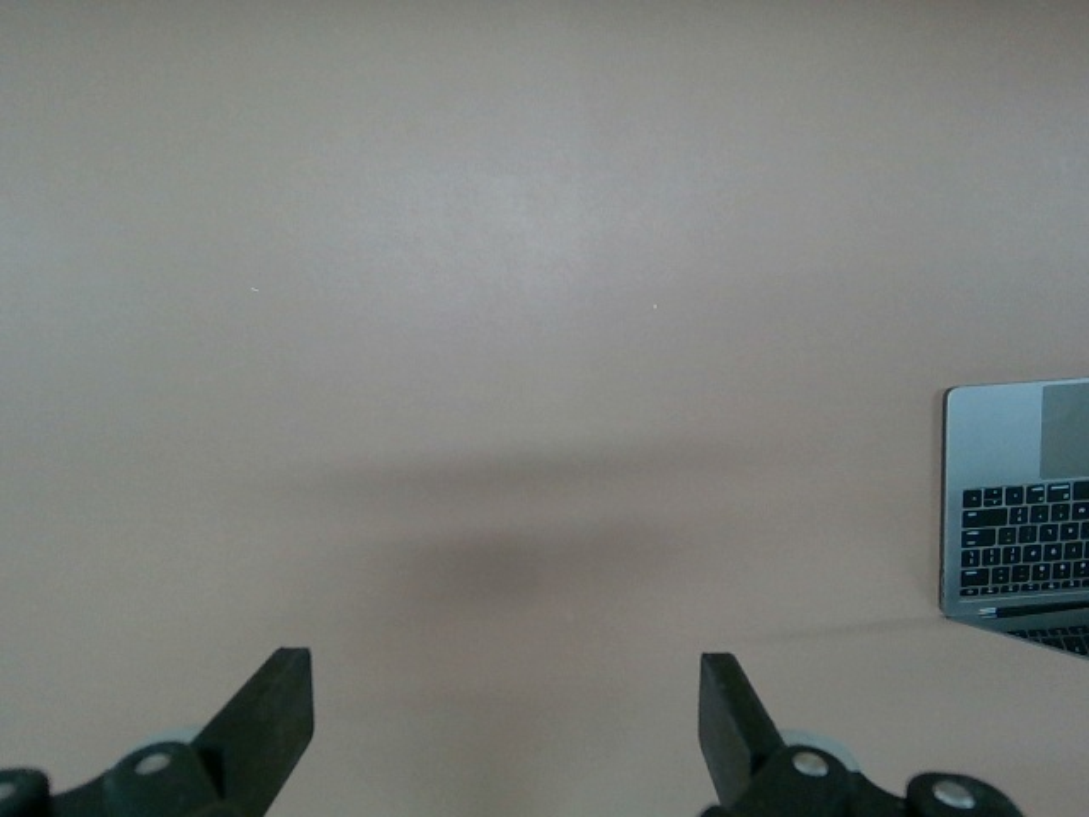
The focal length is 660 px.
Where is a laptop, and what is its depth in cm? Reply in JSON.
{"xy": [1014, 458], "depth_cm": 57.7}
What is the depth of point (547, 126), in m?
0.525
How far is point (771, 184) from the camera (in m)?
0.539
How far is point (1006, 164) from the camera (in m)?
0.544
